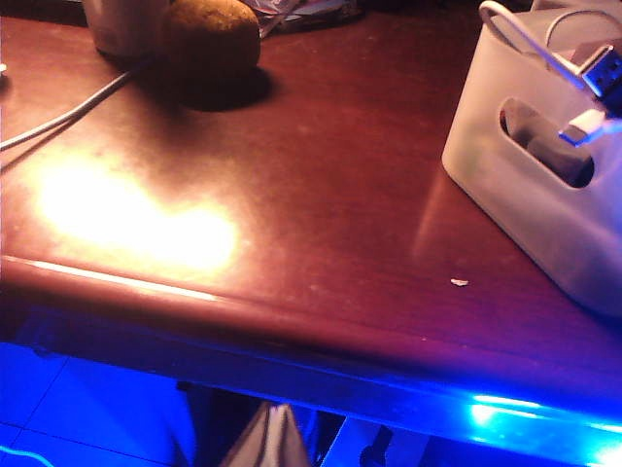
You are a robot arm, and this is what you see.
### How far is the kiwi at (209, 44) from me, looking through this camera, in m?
0.310 metres.

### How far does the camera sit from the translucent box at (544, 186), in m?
0.206 metres.

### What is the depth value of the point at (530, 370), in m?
0.185 metres.

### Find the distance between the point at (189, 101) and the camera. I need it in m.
0.313 metres.

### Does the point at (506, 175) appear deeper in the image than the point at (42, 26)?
No.

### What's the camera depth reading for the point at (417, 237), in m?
0.234 metres.

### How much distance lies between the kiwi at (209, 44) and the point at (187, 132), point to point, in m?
0.071 metres.

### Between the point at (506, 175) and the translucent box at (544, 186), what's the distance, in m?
0.023 metres.

